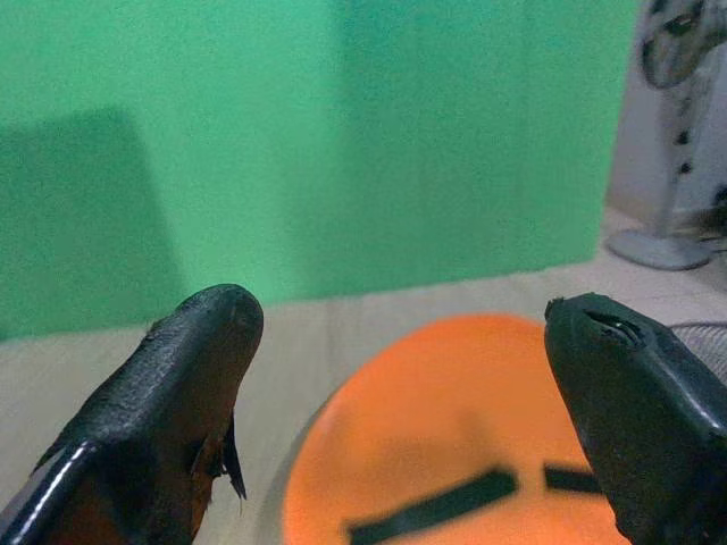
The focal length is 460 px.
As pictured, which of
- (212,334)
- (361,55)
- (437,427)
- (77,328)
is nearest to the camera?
(212,334)

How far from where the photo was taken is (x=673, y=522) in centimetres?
6.3

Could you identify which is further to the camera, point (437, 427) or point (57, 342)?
point (57, 342)

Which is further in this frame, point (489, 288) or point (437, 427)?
point (489, 288)

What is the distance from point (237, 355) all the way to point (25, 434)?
322 millimetres

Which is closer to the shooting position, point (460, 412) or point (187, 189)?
point (460, 412)

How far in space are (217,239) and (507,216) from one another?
25.6 centimetres

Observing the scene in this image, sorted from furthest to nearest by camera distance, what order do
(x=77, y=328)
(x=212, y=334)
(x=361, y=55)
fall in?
1. (x=77, y=328)
2. (x=361, y=55)
3. (x=212, y=334)

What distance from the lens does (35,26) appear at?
317 mm

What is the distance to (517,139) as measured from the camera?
0.39 meters

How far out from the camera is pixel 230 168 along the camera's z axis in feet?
1.23

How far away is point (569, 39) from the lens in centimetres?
35.5

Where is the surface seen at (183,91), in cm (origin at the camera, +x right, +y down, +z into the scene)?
(-13.4, -13.5, 34.6)

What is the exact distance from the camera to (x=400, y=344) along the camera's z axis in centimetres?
34.4

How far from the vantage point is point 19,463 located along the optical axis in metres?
0.29

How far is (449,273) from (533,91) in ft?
0.56

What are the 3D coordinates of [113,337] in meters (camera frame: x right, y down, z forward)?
(-0.223, 0.057, 0.413)

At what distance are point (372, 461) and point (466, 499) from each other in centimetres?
5.4

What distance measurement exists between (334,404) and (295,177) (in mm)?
189

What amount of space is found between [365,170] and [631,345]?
0.33 metres

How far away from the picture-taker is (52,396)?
1.141 ft

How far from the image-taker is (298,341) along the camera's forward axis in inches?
15.04

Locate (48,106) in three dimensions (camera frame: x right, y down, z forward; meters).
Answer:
(-0.231, -0.123, 0.340)
